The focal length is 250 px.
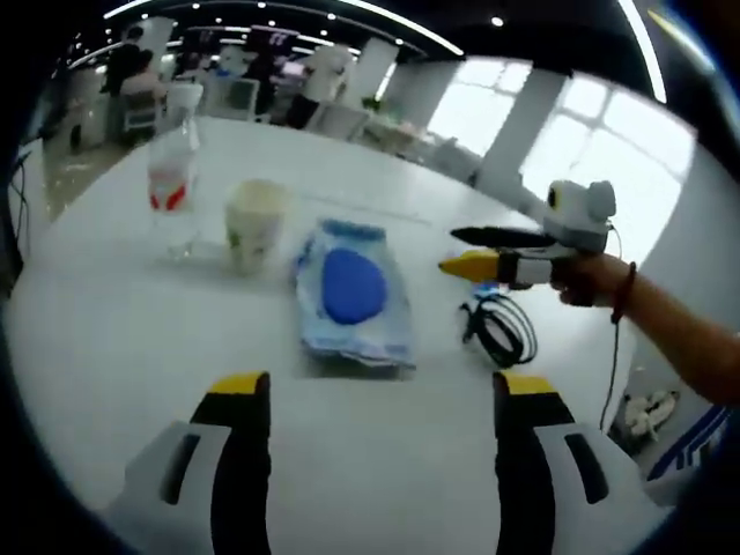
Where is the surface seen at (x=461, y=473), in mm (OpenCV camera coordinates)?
(69, 171, 146)

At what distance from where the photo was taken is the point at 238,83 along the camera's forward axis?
1.281m

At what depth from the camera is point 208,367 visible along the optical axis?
141mm

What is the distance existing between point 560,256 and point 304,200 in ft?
1.201

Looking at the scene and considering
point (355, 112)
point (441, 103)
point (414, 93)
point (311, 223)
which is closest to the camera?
point (311, 223)

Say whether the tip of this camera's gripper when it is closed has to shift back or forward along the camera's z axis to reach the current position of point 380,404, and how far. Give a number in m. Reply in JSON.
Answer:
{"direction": "forward", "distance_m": 0.056}

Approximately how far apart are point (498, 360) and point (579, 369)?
0.267 m

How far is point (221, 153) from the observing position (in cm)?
41.6

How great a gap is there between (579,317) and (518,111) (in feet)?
9.853

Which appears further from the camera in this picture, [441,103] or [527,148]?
[441,103]

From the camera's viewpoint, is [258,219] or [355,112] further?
[355,112]

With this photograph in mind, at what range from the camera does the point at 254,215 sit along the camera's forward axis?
0.587 ft

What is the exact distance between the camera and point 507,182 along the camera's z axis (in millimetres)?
1390

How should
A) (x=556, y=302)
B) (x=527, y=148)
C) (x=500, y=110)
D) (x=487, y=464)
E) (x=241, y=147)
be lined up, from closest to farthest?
(x=487, y=464)
(x=241, y=147)
(x=556, y=302)
(x=527, y=148)
(x=500, y=110)

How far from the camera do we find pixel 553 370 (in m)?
0.297

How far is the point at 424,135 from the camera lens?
306.5 cm

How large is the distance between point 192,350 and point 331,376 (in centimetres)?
11.6

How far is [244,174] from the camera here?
1.249 ft

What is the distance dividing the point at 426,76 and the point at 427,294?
5.722 meters

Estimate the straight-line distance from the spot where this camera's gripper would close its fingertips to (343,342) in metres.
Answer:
0.077

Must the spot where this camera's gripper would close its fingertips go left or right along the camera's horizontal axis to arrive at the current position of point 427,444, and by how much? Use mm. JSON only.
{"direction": "right", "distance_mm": 42}

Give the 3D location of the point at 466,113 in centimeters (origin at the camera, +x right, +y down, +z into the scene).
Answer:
(138.3, -250.4, 315.5)

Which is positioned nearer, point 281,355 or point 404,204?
point 281,355

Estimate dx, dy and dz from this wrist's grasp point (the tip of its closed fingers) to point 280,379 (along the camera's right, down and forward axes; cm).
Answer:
(-7.3, 3.2, 3.9)

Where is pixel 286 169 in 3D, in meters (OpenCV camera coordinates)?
(-0.196, -0.214, 0.458)

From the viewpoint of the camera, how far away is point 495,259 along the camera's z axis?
0.169 metres

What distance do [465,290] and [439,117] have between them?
4468 mm
